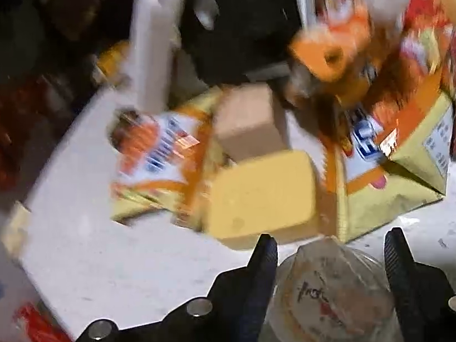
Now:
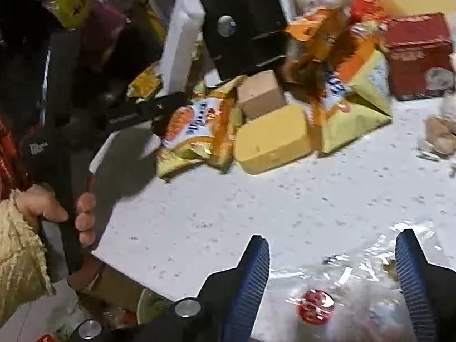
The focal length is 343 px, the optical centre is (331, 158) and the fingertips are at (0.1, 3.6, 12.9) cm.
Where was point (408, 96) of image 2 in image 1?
out of view
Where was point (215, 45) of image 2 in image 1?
[196, 33]
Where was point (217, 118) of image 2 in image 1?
[189, 152]
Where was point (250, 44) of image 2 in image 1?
[241, 42]
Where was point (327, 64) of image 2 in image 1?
[357, 104]
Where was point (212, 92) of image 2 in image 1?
[186, 104]
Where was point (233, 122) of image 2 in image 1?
[212, 159]
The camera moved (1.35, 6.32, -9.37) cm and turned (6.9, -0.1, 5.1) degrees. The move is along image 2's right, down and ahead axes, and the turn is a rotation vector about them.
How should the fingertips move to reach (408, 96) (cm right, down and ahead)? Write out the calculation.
Same point in image 1: out of view, so can't triangulate
Depth by eye ≈ 26.3 cm
Right of the camera ≈ 6.1 cm
Down from the camera ≈ -4.9 cm
Offset = (right, down, depth) - fingertips = (6.1, -4.9, 26.3) - (0.1, 3.6, 12.9) = (6.0, -8.5, 13.4) cm
Between the fingers? no
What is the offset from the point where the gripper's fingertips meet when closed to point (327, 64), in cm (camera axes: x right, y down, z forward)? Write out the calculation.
Same point in image 1: (357, 104)
Lens distortion: small
With the camera's turn undone = (357, 104) rotated by (-6.9, 0.1, -5.1) degrees = (354, 144)
Parallax in y = 144 - 64 = 80 px
Pixels from centre = 144 - 158 = -14 px
Depth = (focal length × move down - pixels from centre × move ahead) / parallax = (343 × 6.32 - (-14) × (-9.37)) / 80 = (2167.76 - 131.18) / 80 = 2036.58 / 80 = 25.5 cm
Right of the camera ≈ -0.3 cm
Down from the camera ≈ -7.2 cm
Offset = (right, down, depth) - fingertips = (-0.3, -7.2, 25.5) - (0.1, 3.6, 12.9) = (-0.4, -10.8, 12.6) cm
Between the fingers? no
